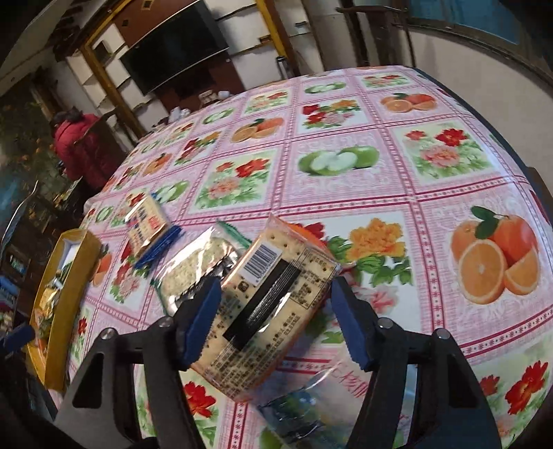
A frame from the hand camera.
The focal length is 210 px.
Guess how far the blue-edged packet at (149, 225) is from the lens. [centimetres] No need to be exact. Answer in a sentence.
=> The distance between the lens and the blue-edged packet at (149, 225) is 21 cm.
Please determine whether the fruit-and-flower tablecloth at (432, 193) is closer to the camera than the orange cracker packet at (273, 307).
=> No.
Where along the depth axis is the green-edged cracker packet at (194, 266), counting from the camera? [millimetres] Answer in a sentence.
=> The range from the camera to the green-edged cracker packet at (194, 266) is 147 mm.
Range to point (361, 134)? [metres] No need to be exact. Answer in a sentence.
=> Point (361, 134) has a depth from the camera of 0.21 m.
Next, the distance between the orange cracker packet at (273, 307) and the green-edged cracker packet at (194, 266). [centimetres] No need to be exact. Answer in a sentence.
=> From the orange cracker packet at (273, 307) to the green-edged cracker packet at (194, 266) it is 7 cm.
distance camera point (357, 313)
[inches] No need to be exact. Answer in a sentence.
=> Relative to the camera, point (357, 313) sits at a depth of 3 in.
